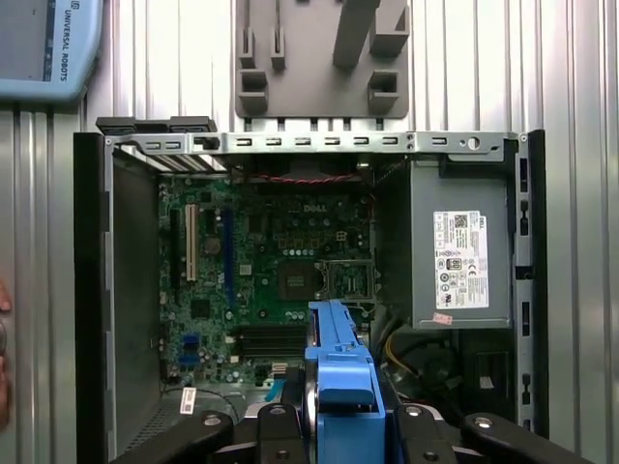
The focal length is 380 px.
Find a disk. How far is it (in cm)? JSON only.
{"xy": [340, 363], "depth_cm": 13.1}
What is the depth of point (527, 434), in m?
0.098
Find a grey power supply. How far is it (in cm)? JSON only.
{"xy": [458, 261], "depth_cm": 30.2}
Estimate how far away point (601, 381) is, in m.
0.460
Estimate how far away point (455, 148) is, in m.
0.289
